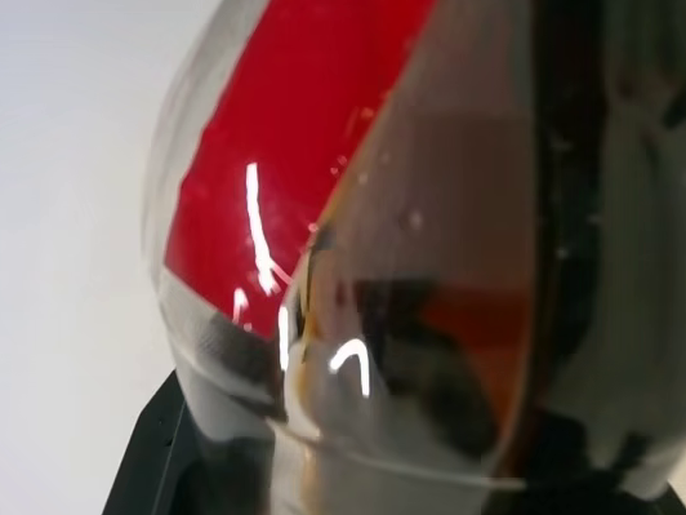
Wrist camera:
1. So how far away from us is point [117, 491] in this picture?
Around 0.063 m.
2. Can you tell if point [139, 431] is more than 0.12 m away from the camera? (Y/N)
N.
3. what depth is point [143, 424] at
Roughly 0.072 m from the viewpoint.
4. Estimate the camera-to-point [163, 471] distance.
It's about 0.064 m away.
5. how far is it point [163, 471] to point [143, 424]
Around 0.011 m, point to point.
